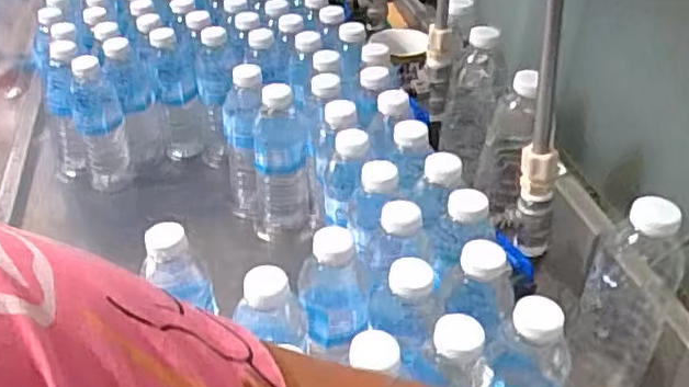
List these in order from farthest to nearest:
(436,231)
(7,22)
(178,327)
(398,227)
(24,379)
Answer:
(7,22), (436,231), (398,227), (178,327), (24,379)

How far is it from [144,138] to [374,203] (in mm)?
418

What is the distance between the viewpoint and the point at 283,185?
787 millimetres

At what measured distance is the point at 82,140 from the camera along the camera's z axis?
879 mm

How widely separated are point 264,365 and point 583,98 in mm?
757

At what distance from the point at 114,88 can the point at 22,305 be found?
732 mm

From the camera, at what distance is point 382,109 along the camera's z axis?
2.415 feet

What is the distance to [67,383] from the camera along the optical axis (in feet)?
0.611

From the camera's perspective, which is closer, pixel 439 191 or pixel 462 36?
pixel 439 191

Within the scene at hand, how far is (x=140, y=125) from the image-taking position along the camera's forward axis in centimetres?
93.5

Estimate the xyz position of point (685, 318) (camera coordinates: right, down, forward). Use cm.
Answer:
(25.4, 9.3, 55.7)

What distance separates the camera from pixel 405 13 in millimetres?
1211

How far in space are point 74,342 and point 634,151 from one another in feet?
2.298

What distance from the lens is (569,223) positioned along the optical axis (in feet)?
2.373

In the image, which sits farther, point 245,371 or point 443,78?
point 443,78

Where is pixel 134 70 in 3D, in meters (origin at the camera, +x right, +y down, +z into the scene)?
(-0.274, -0.160, 0.893)

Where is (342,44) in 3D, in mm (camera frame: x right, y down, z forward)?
(-2, -190, 890)

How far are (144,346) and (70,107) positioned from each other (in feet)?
2.372

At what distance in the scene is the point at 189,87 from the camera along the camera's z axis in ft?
2.932

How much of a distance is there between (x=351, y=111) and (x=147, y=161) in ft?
1.287

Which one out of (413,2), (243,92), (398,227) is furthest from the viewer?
(413,2)

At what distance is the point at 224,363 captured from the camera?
22.1 cm

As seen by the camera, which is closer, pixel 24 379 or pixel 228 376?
pixel 24 379
